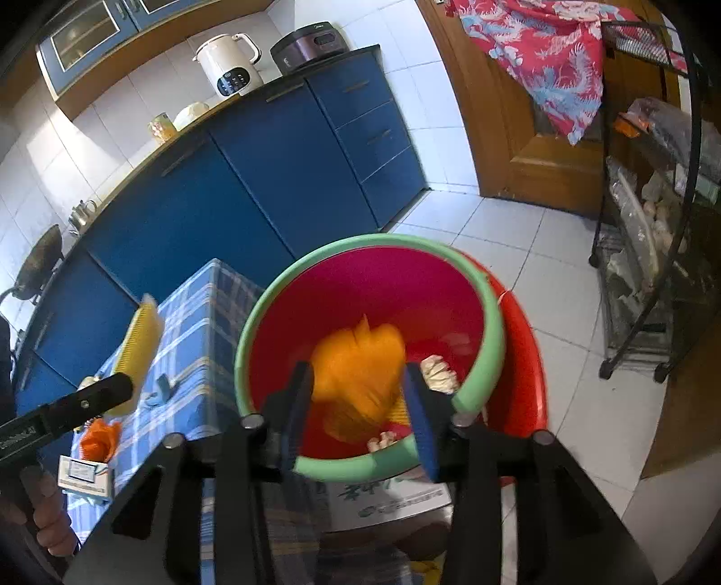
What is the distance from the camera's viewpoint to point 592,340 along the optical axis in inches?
21.46

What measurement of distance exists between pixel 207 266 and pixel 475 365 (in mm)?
439

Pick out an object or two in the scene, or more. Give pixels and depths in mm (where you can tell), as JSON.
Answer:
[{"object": "small carton", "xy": [84, 473]}, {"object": "red bin", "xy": [487, 315], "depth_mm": 177}, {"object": "blurry orange bag", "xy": [361, 378]}]

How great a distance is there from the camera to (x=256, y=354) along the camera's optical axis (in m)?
0.271

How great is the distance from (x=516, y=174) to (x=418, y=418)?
1142 mm

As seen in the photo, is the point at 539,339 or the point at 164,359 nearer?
the point at 164,359

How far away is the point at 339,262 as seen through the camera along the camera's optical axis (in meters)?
0.320

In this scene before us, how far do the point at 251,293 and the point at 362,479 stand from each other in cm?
40.7

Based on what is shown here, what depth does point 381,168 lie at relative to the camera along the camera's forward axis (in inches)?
41.78

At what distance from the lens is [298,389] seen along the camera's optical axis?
0.322ft

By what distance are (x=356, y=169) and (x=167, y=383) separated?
97.1 cm

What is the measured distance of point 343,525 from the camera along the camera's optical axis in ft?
0.999

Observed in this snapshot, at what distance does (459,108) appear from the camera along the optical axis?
82.1 cm

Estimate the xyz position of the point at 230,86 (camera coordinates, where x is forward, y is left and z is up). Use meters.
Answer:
(0.652, 0.432, 0.714)

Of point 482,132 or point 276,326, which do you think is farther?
point 482,132

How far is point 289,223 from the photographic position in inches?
34.35

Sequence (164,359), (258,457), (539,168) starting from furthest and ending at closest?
(539,168) → (164,359) → (258,457)

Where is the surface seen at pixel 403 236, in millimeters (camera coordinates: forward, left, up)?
(286, -47, 66)
